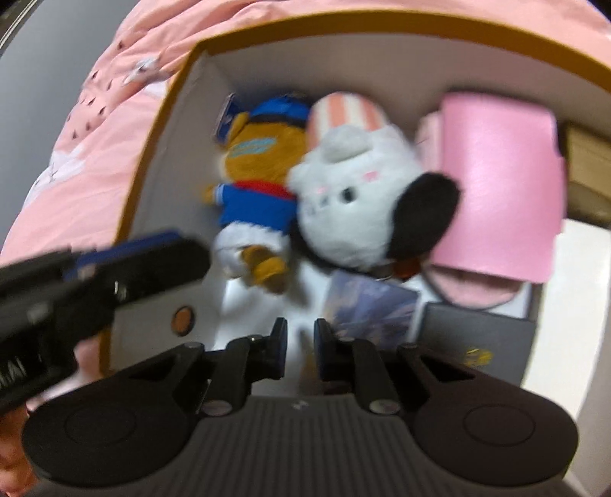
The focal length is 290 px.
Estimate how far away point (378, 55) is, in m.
0.12
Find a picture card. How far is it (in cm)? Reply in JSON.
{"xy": [366, 306], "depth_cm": 16.8}
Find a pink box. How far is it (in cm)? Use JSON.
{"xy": [500, 183], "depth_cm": 12.0}
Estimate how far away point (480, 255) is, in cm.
12.5
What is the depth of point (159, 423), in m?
0.05
